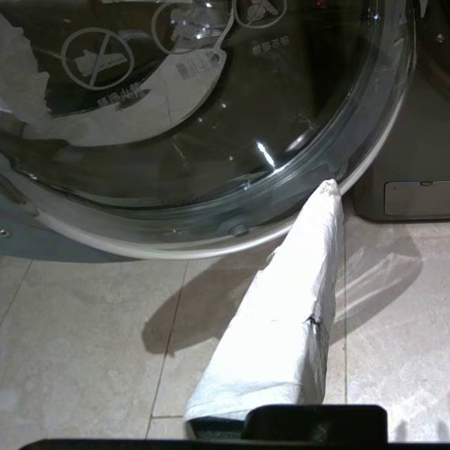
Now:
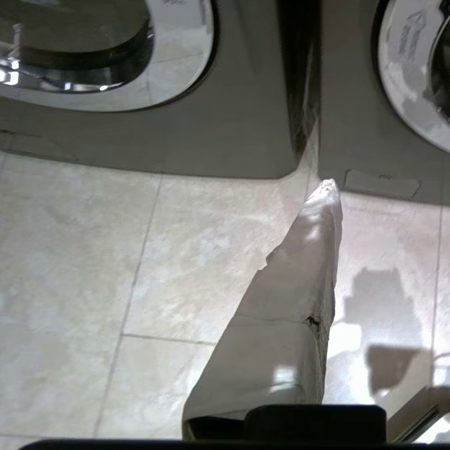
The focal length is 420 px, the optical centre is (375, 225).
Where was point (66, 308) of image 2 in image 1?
[88, 395]
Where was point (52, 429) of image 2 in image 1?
out of view
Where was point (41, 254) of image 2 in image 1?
[64, 340]
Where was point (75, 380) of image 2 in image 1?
out of view
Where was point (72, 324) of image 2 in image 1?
[94, 414]
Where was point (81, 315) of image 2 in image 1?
[104, 401]
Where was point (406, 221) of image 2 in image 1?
out of view
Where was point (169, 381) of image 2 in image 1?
out of view
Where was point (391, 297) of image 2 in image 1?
out of view
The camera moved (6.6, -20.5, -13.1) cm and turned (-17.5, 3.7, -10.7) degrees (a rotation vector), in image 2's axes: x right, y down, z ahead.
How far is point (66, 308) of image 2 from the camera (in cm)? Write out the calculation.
Same point in image 1: (88, 395)
Lens distortion: small
With the camera's turn undone = (88, 395) rotated by (17.5, -3.7, 10.7) degrees = (49, 207)
Shift in y = 207 - 308 = -101 px
Pixels from centre = 207 - 225 = -18 px
Depth = (focal length × move down - pixels from centre × move ahead) / shift = (420 × (-20.5) - (-18) × (-13.1)) / (-101) = (-8610 - 235.8) / (-101) = -8845.8 / (-101) = 87.6 cm
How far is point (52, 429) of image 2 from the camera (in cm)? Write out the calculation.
Same point in image 1: out of view, so can't triangulate
Depth by eye ≈ 82.0 cm
